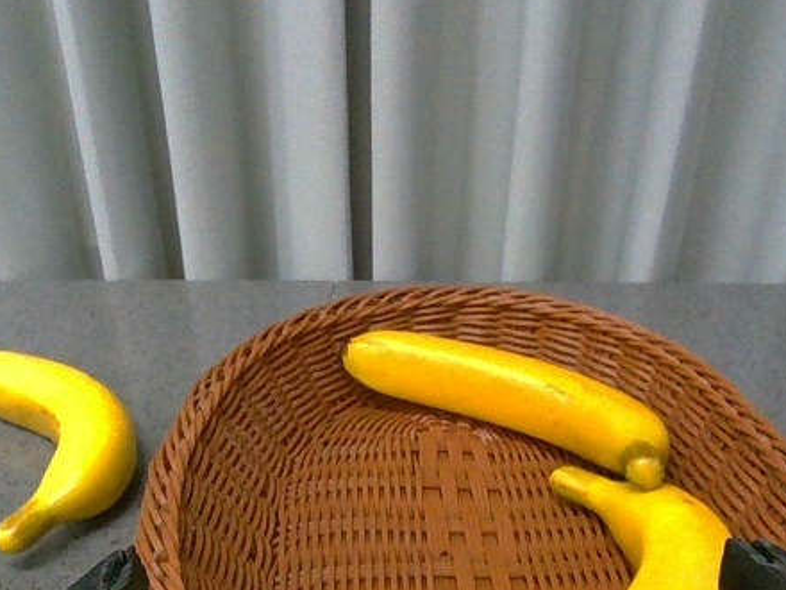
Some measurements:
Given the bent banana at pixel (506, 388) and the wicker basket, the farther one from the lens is the bent banana.
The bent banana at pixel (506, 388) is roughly 38 millimetres across.
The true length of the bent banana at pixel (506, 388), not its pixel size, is 174 millimetres.
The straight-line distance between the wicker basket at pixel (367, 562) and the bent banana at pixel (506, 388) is 125 millimetres.
